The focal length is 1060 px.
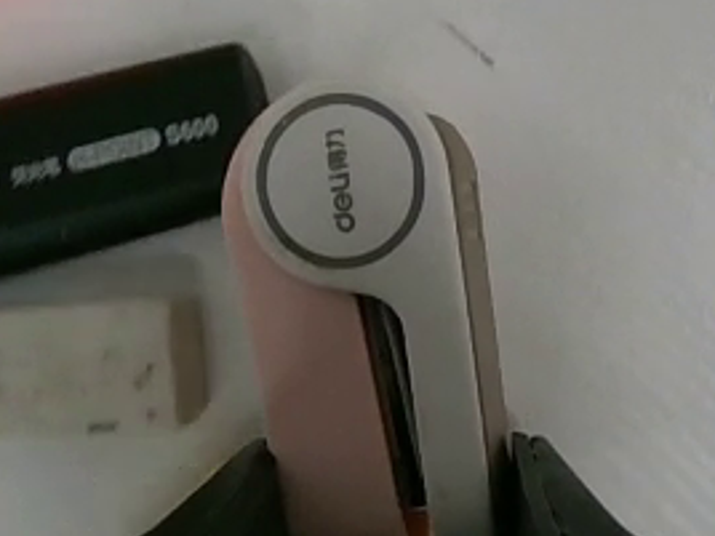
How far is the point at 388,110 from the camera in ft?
0.419

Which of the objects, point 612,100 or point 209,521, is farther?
point 612,100

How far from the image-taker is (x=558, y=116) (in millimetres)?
151

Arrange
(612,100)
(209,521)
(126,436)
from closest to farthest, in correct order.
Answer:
(209,521), (612,100), (126,436)

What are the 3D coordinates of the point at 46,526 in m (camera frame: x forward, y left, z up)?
(0.176, 0.051, -0.043)

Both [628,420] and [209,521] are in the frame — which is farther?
[628,420]

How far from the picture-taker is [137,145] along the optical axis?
15.6 centimetres

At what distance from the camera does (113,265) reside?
0.170 meters

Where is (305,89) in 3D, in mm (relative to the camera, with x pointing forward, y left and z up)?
(130, 6, 22)

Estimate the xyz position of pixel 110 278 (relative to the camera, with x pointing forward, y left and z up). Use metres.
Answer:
(0.170, 0.039, -0.002)

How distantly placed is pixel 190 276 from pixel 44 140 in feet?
0.096

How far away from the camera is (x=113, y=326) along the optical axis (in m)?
0.160

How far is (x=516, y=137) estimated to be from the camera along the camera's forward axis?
153 millimetres

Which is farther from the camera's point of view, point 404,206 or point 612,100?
point 612,100

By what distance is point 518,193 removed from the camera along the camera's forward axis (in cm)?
15.3

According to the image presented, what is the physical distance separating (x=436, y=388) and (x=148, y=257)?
6.1 cm

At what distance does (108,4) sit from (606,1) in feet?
0.252

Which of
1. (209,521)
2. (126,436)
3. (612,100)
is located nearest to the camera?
(209,521)

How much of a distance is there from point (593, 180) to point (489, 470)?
1.82 inches

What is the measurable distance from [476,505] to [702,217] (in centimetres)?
5.2

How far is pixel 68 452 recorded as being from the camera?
0.573 ft

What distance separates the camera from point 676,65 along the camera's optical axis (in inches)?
5.76

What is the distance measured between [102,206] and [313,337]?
45 millimetres
